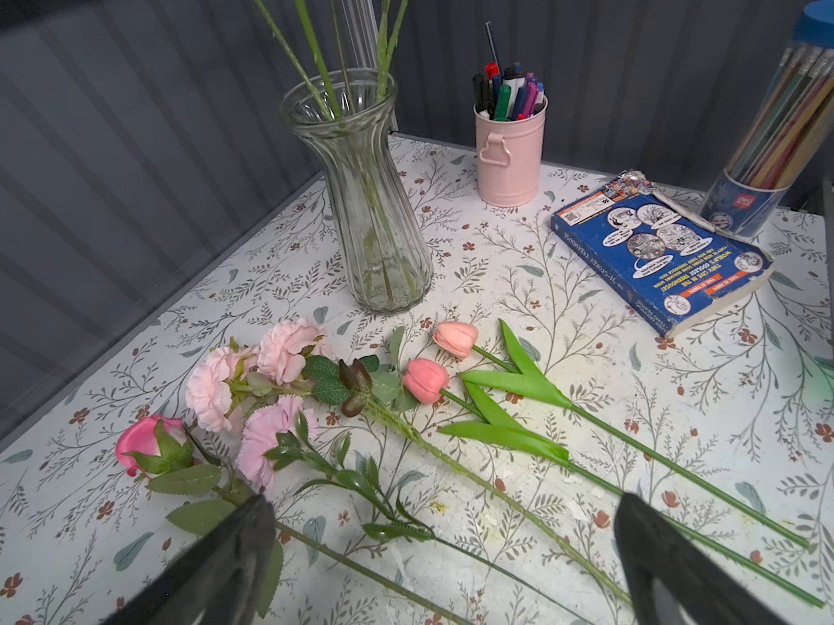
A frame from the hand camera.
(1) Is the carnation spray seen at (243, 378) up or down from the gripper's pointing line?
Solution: For pointing at the carnation spray seen at (243, 378), the required vertical shift in the end effector's frame is down.
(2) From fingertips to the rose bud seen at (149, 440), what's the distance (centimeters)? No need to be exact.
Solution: The fingertips are 34 centimeters from the rose bud seen at (149, 440).
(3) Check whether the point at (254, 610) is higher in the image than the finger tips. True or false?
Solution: False.
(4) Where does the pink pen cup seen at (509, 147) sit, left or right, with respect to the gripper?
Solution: Confirmed: right.
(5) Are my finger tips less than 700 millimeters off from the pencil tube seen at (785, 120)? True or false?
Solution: True.
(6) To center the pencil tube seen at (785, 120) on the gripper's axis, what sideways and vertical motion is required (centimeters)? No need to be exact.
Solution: The alignment correction needed for the pencil tube seen at (785, 120) in the gripper frame is 31 centimeters to the right and 9 centimeters up.
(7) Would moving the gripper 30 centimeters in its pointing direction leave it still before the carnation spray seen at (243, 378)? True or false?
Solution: False.
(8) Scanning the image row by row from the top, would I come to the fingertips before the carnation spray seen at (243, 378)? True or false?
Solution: False.
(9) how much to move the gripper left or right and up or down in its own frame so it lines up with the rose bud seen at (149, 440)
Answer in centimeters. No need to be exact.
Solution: Aligning the claw with the rose bud seen at (149, 440) in the end effector's frame takes 26 centimeters to the left and 15 centimeters down.
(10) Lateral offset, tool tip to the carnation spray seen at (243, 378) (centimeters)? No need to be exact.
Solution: Looks like 19 centimeters to the left.
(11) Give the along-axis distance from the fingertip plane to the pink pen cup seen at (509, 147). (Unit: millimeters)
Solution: Looks like 419 millimeters.
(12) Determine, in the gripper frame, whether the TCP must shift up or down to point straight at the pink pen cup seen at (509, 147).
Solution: In the gripper's own frame, pointing straight at the pink pen cup seen at (509, 147) requires the gripper to move up.
